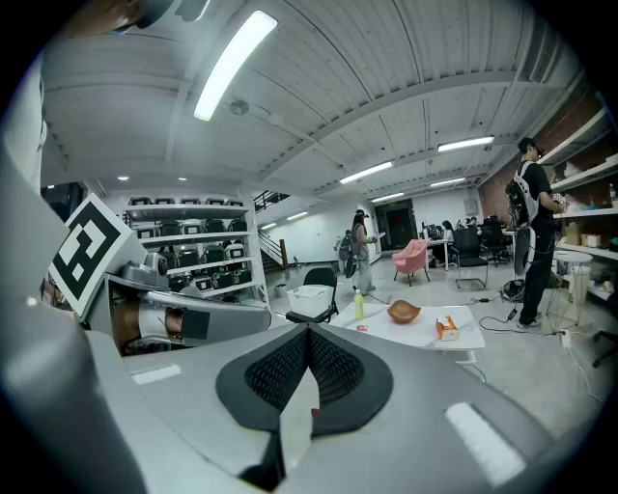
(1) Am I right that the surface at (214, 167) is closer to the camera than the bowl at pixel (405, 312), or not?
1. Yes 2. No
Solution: 2
